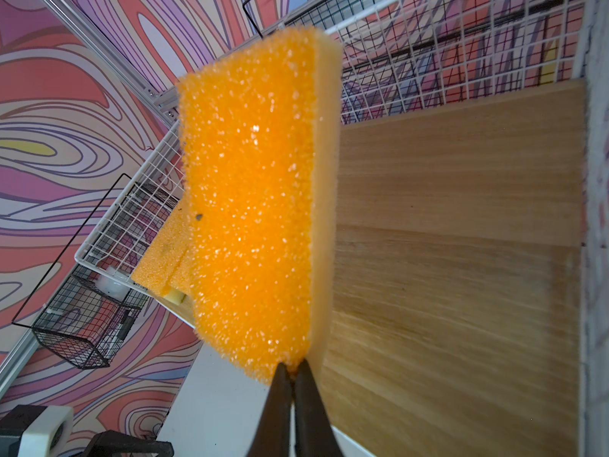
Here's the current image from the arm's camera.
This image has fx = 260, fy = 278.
Distance, the spot at pixel (566, 146) to the spot at pixel (87, 283)? In cm, please. Answer: Around 72 cm
Distance, the spot at pixel (225, 418) to the spot at pixel (145, 423)? In cm, please. Answer: Around 31 cm
Distance, the spot at pixel (217, 50) to the spot at pixel (97, 291)? In cm, please. Answer: Around 51 cm
Of the spot at pixel (225, 418) and the spot at pixel (389, 284), is the latter farther from the camera? Answer: No
Give the depth of the spot at pixel (97, 291) relative to the camera. In cm, please. Answer: Around 49 cm
If I'm looking through this camera, how far away is the spot at pixel (145, 423)? In cm, please. Answer: Around 71 cm
